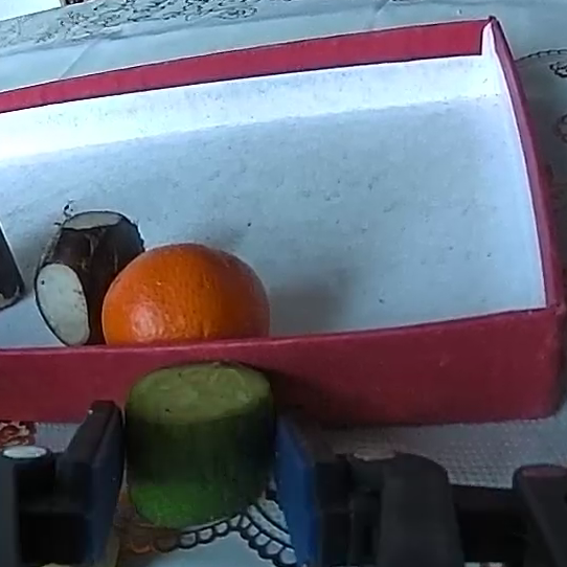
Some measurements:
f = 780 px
Give me the width of the orange near (176, 295), please. In mm, please. A rough figure will do. 26 millimetres
What's the camera's distance to the orange near (176, 295), in mm? A rough figure will do. 191 millimetres
How far does the orange near (176, 295) extend at its longest, in mm? A rough figure will do. 41 millimetres
